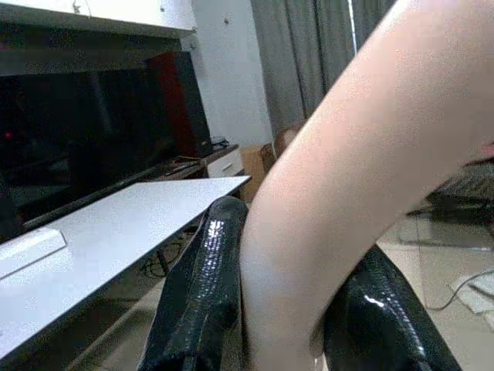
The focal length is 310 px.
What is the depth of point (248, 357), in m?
0.07
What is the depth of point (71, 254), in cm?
82.9
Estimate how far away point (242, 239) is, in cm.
6.7
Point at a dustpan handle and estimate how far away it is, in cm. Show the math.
Pixel: (347, 192)
Endpoints: (300, 130), (408, 210)
Size in the image = √((408 - 300)² + (210 - 130)²) = 134 px
True size ≈ 2.5 cm
Distance from the camera = focal length × true size / size in the image = 310 × 2.5 / 134 = 5.8 cm
